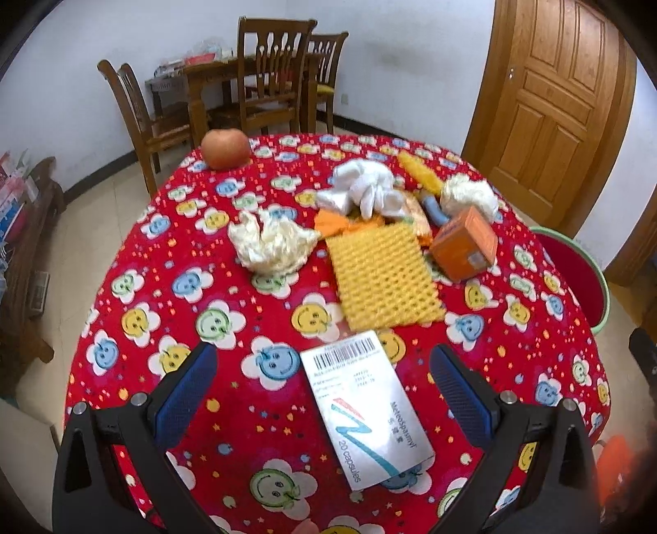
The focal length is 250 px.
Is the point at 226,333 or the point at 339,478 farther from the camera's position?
the point at 226,333

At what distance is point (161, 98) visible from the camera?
4.675 feet

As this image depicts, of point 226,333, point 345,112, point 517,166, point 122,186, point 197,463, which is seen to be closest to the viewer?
point 197,463

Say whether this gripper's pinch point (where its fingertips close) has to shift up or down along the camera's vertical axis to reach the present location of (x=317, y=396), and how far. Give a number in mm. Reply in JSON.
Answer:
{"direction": "down", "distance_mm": 33}

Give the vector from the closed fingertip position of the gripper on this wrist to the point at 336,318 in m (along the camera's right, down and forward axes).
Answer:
(0.008, 0.000, 0.052)

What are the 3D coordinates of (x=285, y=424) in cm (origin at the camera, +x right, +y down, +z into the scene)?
(-2.5, 9.2, 13.1)

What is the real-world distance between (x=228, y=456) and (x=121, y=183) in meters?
2.207

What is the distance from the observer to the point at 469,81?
41.75 inches

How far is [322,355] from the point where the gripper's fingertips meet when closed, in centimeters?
1.9

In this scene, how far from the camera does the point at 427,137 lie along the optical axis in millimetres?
1556

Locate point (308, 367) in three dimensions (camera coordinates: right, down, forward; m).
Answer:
(-0.010, 0.054, 0.137)

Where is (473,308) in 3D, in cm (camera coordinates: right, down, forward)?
(12.9, 3.2, 19.3)

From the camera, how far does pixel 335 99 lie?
190.3cm

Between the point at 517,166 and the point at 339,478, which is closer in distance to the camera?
the point at 339,478

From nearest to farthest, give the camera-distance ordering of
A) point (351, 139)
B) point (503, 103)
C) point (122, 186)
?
point (351, 139), point (503, 103), point (122, 186)

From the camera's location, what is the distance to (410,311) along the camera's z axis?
0.172 metres

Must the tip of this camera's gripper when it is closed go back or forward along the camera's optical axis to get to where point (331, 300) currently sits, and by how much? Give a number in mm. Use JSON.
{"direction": "forward", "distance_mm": 62}

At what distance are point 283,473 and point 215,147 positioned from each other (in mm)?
374

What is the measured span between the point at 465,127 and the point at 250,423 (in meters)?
1.851

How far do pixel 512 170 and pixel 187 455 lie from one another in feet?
6.746

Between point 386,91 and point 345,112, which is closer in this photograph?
point 386,91

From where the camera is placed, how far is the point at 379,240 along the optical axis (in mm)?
195

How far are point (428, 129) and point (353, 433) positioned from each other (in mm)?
1927

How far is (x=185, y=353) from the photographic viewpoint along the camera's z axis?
0.153 metres

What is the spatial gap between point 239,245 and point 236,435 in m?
0.130

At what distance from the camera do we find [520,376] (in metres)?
0.148

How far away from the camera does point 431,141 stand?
1551 millimetres
